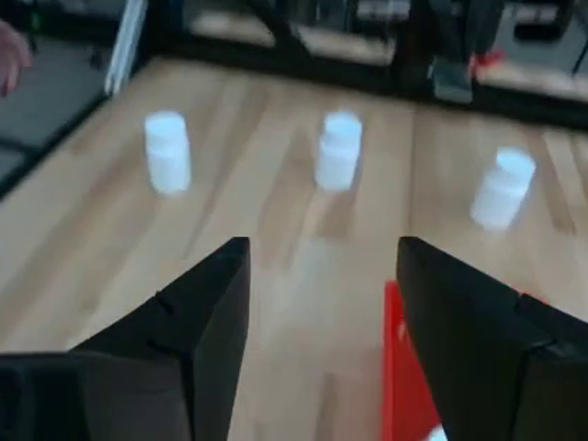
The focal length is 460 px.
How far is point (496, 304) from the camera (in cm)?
7.2
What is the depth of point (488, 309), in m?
0.070
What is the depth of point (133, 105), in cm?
56.6
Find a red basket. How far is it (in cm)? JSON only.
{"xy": [404, 413], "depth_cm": 29.7}
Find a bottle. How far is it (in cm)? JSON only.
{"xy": [166, 124], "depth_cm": 42.4}
